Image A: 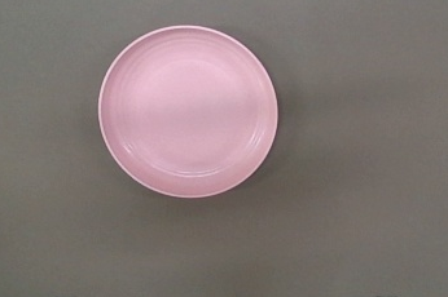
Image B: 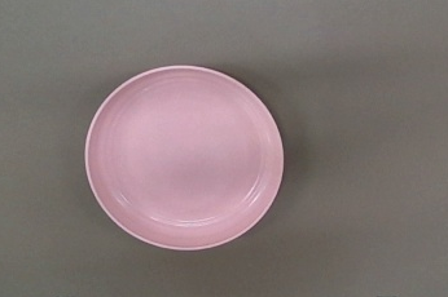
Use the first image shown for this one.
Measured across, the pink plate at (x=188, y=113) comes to 19.9cm.
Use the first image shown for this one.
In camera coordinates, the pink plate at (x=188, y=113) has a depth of 58.3cm.
